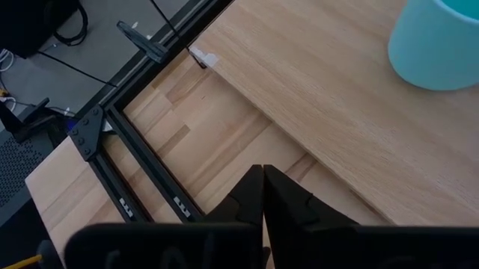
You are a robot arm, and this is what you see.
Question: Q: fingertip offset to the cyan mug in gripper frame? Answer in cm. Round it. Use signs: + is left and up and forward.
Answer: (-12, 7, 8)

